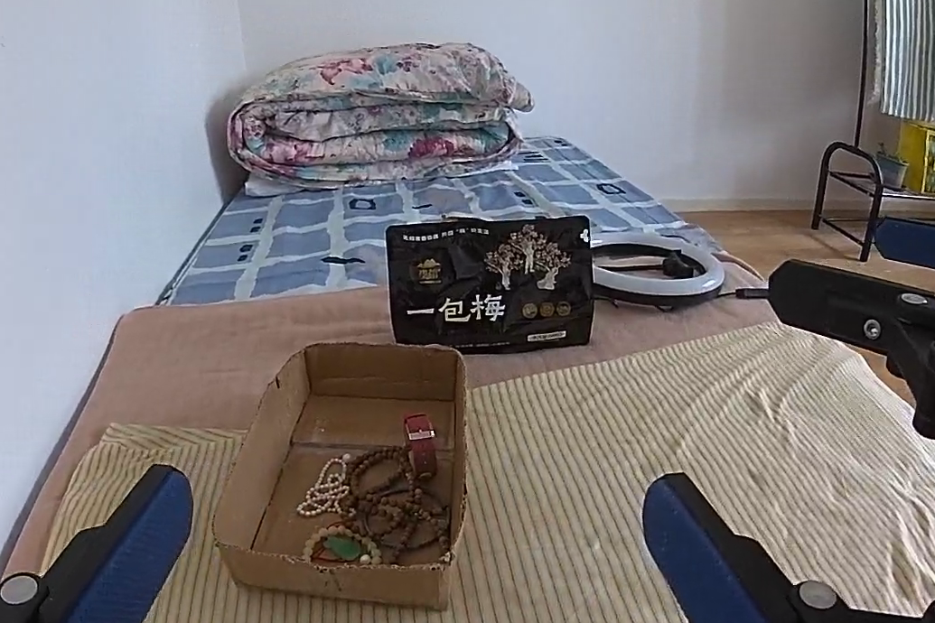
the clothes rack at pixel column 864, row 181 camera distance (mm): 1569
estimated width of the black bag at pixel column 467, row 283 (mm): 150
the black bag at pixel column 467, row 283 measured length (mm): 233
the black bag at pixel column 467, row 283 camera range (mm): 630
